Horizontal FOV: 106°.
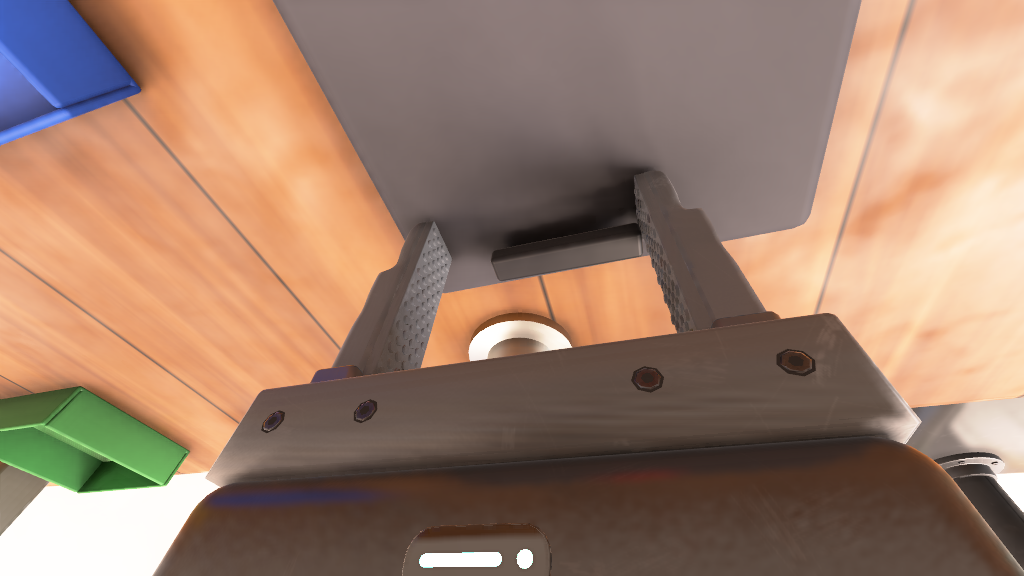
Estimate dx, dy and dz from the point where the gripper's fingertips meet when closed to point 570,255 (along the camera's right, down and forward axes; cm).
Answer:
(1.3, 1.4, -0.7)

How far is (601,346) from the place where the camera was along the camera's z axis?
68 mm

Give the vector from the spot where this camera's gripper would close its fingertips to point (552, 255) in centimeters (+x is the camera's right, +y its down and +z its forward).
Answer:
(0.6, 1.4, -0.7)

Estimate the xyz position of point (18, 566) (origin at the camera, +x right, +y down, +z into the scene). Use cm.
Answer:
(-142.1, 80.2, 111.9)

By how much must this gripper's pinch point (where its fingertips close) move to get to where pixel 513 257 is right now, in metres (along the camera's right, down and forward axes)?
(-0.008, 0.015, -0.004)

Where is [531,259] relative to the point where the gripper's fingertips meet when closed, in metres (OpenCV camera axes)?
(-0.001, 0.016, -0.005)

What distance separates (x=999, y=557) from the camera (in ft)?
0.121

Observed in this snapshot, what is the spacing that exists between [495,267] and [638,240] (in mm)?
54

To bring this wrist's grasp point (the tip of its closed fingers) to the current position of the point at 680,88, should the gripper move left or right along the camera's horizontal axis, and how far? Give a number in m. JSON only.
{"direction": "right", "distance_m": 0.043}

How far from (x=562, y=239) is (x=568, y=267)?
0.011 m

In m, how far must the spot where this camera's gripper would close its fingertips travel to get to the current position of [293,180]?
0.103

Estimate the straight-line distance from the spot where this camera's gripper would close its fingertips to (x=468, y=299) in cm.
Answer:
6.8

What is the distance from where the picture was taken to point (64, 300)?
21.9cm

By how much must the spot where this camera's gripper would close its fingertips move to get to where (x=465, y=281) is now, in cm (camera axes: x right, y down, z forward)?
(-3.0, 2.3, 2.3)

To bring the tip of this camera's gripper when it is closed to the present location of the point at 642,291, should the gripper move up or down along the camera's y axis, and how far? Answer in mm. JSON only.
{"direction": "down", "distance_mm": 28}

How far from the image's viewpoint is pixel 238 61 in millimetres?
134

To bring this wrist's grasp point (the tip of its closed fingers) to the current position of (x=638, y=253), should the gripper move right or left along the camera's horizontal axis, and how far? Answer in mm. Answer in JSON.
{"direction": "right", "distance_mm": 38}

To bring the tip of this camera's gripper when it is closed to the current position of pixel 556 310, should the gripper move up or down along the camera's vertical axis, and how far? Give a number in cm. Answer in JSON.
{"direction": "down", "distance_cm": 3.8}

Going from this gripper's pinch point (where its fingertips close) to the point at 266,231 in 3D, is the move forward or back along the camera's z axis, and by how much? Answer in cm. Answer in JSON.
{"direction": "forward", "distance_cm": 2.9}
